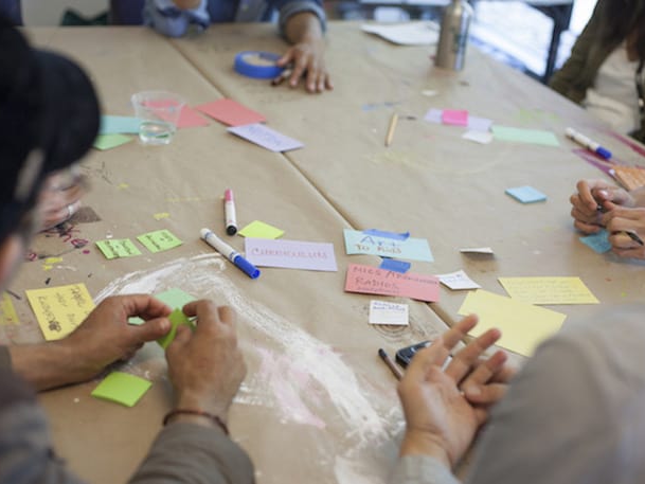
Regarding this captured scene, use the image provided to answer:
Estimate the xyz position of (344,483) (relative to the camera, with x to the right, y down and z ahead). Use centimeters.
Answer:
(3, 30, 91)

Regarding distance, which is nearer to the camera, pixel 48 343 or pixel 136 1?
pixel 48 343

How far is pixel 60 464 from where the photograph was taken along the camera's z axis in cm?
74

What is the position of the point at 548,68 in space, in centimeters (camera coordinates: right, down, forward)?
(96, -74, 312)

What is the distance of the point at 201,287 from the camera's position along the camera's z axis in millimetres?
1244

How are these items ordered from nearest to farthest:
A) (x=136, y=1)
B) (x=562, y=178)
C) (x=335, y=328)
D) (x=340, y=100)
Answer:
(x=335, y=328), (x=562, y=178), (x=340, y=100), (x=136, y=1)

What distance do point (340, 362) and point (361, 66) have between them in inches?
56.3

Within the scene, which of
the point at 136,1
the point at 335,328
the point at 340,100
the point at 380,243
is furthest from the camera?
the point at 136,1

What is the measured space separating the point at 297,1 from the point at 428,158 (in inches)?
38.2

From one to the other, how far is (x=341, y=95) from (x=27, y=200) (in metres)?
1.52

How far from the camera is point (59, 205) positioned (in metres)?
1.33

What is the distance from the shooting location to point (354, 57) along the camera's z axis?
7.82 ft

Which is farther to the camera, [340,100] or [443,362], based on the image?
[340,100]

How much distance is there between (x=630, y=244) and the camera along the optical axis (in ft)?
4.65

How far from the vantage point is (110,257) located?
4.25ft

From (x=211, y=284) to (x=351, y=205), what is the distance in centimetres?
40

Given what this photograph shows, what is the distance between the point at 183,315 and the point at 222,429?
0.23m

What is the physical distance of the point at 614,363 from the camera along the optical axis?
61 centimetres

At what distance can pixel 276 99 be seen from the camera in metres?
2.03

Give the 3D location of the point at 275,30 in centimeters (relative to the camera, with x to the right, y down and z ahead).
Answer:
(-16, -75, 257)

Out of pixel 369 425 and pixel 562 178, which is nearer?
pixel 369 425

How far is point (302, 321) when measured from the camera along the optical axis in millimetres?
1176

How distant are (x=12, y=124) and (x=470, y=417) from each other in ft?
2.20
